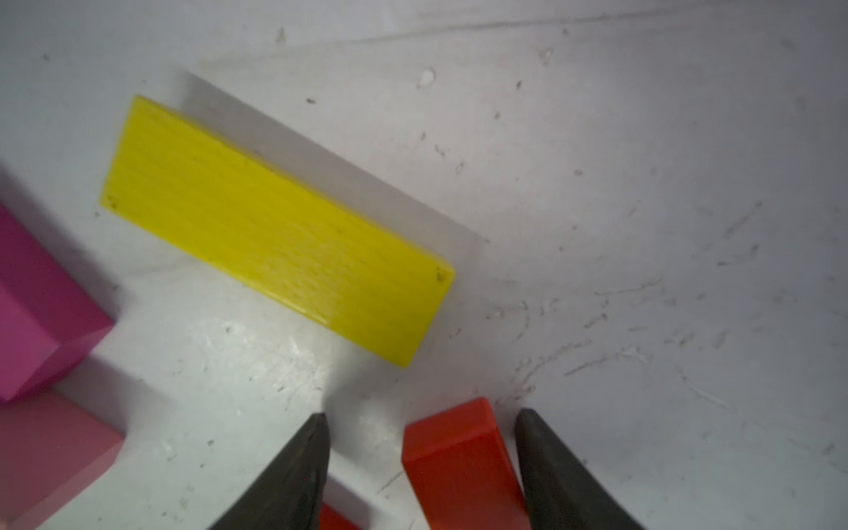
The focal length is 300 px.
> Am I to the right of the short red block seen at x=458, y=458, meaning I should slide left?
Nope
